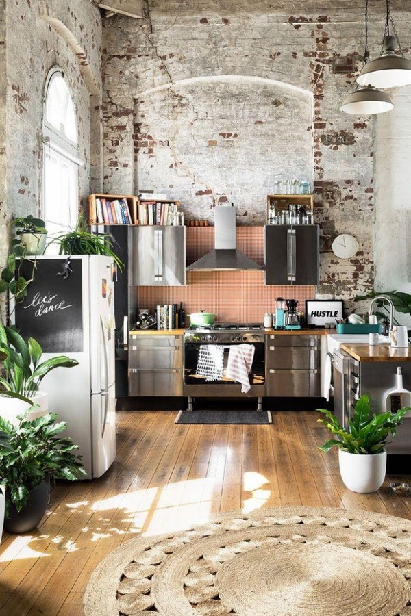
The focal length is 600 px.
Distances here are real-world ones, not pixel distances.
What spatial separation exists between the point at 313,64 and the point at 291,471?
5357mm

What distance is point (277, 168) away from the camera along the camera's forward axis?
797cm

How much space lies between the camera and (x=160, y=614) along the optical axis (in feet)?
9.21

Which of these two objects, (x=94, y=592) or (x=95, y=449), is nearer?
(x=94, y=592)

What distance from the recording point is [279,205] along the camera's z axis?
25.8ft

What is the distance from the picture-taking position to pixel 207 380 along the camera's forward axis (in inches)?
290

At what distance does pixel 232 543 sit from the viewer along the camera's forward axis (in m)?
3.58

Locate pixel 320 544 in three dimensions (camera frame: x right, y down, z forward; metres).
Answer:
(0.68, 1.40, 3.56)

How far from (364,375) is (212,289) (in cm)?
351

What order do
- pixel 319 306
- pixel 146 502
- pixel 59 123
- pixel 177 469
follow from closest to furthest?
pixel 146 502, pixel 177 469, pixel 59 123, pixel 319 306

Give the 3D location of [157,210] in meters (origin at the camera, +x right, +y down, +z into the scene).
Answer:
(-0.60, -1.23, 7.58)

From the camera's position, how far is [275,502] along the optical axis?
426 cm

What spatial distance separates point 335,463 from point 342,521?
1296mm

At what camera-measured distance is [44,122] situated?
5742mm

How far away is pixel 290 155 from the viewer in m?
7.96

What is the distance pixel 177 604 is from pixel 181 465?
2.27 meters

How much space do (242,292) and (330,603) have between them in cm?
536

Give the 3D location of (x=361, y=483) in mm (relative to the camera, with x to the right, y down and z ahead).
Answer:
(1133, 1278, 4383)

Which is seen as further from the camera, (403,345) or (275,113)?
(275,113)

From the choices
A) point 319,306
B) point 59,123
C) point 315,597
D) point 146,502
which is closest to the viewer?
point 315,597

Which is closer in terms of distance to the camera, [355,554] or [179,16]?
[355,554]

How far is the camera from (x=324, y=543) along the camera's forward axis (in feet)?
11.7

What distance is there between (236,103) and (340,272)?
8.61ft
